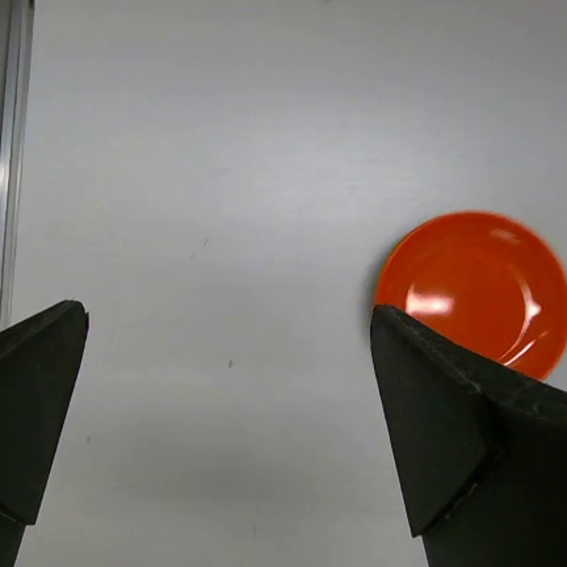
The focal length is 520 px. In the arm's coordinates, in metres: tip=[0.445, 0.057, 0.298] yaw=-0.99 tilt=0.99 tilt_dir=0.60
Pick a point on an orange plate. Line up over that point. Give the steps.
Orange plate: at (473, 274)
Going straight down, the gripper lands at: (252, 311)
Error right in the image: about 0.180 m
Error up in the image: about 0.029 m
Image right, in the arm's axes = (cos(yaw), sin(yaw)) = (cos(-0.99), sin(-0.99)) = (0.549, -0.836)
Image up, in the arm's axes = (-sin(yaw), cos(yaw)) = (0.836, 0.549)
Move = error right * image right + error up * image up = 0.180 * (0.549, -0.836) + 0.029 * (0.836, 0.549) = (0.123, -0.135) m
Goal = tip + move = (0.445, 0.057) + (0.123, -0.135) = (0.568, -0.078) m
Distance to move = sqrt(0.123^2 + (-0.135)^2) = 0.183 m
Lined up already (within 0.02 m)? 0.183 >= 0.02, so no
